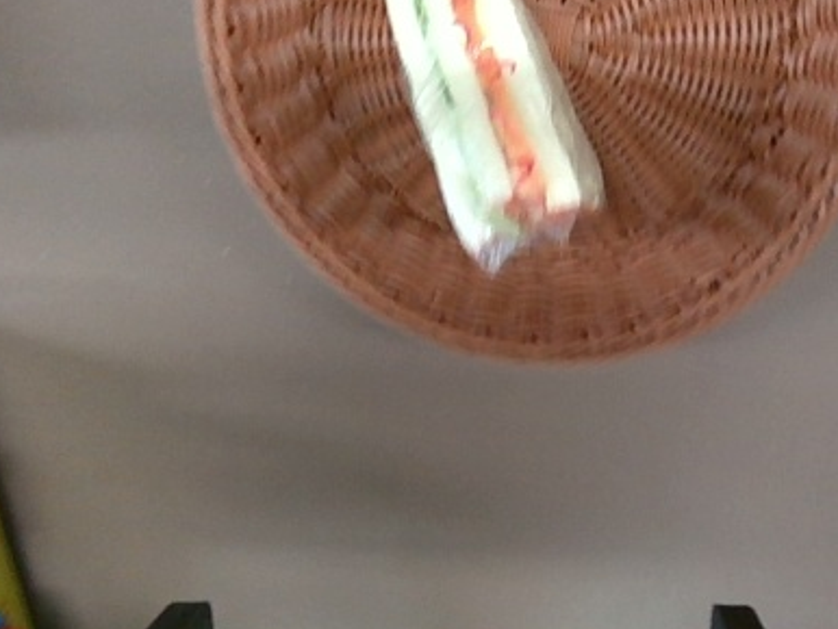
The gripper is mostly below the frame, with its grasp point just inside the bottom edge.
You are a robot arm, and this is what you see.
Say whether the basket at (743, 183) is left of the gripper. Write 1 for yes and 0 for no.
Answer: 0
Report the distance the basket lies ahead of the fingertips along the gripper's heading. No need to be exact.
Answer: 255 millimetres
